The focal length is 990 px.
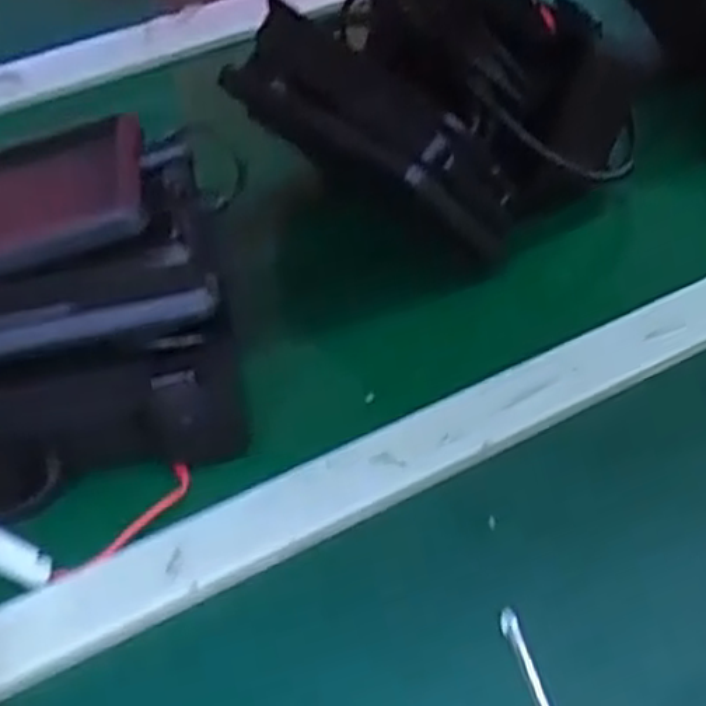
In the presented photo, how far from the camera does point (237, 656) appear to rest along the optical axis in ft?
1.50

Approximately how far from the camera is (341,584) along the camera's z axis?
0.48m

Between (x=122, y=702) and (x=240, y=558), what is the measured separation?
0.09m

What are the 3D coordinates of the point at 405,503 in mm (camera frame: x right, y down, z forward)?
(27, 78, 509)

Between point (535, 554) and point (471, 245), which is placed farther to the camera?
point (471, 245)

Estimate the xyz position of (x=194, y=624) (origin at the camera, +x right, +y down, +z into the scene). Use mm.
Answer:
(-74, 128, 465)

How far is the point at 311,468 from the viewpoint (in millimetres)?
530

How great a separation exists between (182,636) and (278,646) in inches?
1.72

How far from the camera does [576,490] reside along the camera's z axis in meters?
0.50

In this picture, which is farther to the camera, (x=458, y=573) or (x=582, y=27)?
(x=582, y=27)

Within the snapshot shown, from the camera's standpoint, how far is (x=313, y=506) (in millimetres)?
512

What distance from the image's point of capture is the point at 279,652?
46.0 cm

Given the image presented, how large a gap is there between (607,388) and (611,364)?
0.083 feet

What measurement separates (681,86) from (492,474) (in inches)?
13.58

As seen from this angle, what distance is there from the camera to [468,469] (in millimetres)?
516

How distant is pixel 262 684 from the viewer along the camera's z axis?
452 mm

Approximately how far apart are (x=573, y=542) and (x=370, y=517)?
0.10m

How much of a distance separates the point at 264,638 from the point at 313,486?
0.291 feet

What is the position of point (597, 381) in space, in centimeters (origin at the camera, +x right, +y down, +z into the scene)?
(13.5, 1.6, 53.5)

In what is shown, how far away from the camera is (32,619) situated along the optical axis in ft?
1.54
